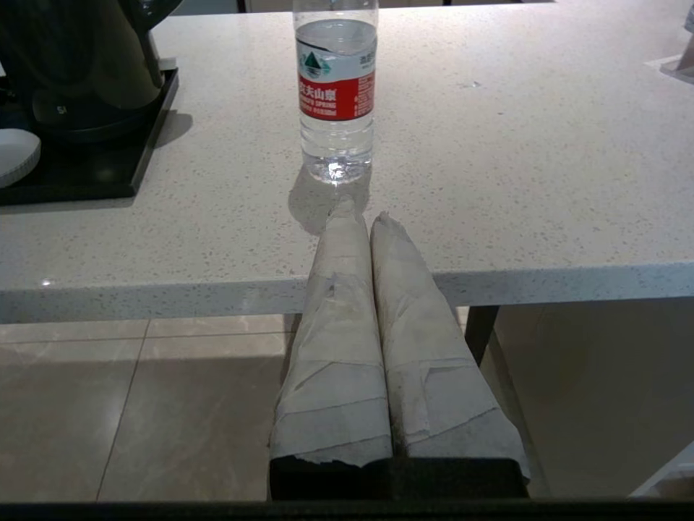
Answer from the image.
**Question:** Work out how far the spot at <350, 165> is from the camera's viewpoint.
1: 37.9 centimeters
2: 136.2 centimeters
3: 71.8 centimeters
4: 20.0 centimeters
**Answer:** 1

**Question:** Estimate the distance between the camera and the spot at <465, 158>.
1: 114.3 centimeters
2: 80.9 centimeters
3: 40.6 centimeters
4: 57.3 centimeters
**Answer:** 3

**Question:** At what distance from the camera does the spot at <621, 36> appear?
1: 40.3 centimeters
2: 60.4 centimeters
**Answer:** 2

**Question:** What distance separates the spot at <544, 405> from the camera?
1: 108.0 centimeters
2: 191.6 centimeters
**Answer:** 1

